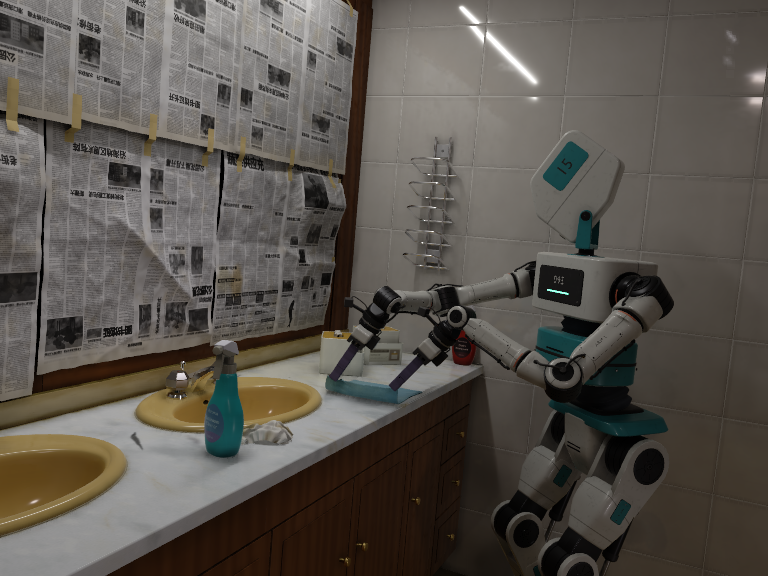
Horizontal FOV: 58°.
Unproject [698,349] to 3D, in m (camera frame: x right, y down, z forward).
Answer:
(1.014, 0.198, 2.233)

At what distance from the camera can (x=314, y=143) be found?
7.677ft

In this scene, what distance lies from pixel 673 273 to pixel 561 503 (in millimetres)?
823

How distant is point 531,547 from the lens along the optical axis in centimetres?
204.7

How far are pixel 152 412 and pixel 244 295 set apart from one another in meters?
0.602

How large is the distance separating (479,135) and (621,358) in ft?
3.433

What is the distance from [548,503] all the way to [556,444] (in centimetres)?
18.5

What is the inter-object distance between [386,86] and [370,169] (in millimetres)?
319

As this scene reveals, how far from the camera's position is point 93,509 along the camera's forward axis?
1073 mm

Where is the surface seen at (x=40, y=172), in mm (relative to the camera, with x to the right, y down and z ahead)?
(-692, -233, 1397)

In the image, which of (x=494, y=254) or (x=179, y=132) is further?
(x=494, y=254)

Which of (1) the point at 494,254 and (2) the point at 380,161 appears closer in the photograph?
(1) the point at 494,254

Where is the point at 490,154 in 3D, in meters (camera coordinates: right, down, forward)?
(0.383, -0.480, 2.492)

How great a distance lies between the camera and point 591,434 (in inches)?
75.18

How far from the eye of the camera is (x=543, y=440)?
2.133 meters

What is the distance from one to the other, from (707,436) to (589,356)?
903 millimetres

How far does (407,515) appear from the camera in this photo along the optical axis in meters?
2.088

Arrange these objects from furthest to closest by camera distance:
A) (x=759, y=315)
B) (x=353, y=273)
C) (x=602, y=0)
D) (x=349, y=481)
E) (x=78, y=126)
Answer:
(x=353, y=273), (x=602, y=0), (x=759, y=315), (x=349, y=481), (x=78, y=126)

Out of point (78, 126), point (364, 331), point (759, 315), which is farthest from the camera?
point (759, 315)

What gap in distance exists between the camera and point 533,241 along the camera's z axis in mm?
2441

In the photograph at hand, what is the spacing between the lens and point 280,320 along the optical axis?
2.302m

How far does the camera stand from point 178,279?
70.87 inches

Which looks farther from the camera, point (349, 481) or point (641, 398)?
point (641, 398)
